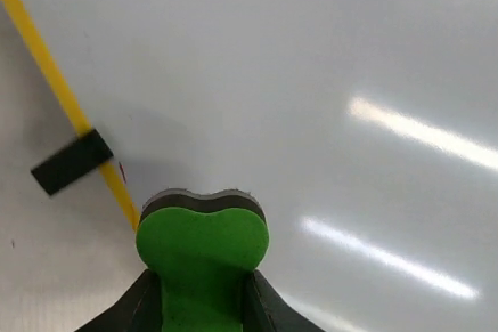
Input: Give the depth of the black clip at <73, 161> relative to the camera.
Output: 0.191 m
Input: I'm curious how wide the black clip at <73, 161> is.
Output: 0.014 m
